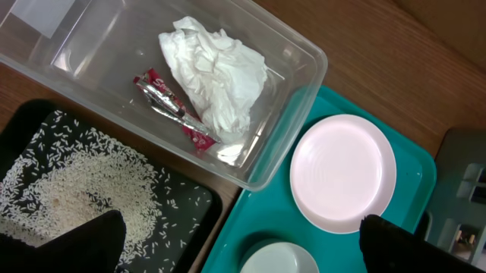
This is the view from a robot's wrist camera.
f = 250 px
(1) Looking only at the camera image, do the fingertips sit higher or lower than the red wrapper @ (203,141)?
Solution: In the camera image, the fingertips appear lower than the red wrapper @ (203,141).
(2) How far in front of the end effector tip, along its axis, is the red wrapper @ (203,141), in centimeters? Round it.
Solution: Roughly 23 centimeters ahead of the tips.
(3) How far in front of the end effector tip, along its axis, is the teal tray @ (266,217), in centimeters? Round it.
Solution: Roughly 21 centimeters ahead of the tips.
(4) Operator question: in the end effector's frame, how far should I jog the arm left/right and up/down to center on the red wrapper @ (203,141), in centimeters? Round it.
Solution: To line the gripper up with the red wrapper @ (203,141) in its own frame, it should move 6 centimeters to the left and 8 centimeters down.
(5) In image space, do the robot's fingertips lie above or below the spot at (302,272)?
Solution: In the image, the robot's fingertips are above the spot at (302,272).
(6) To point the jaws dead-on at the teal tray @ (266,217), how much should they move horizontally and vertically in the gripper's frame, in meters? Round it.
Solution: The in-plane displacement from the gripper axis to the teal tray @ (266,217) amounts to 0.03 meters to the right and 0.20 meters down.
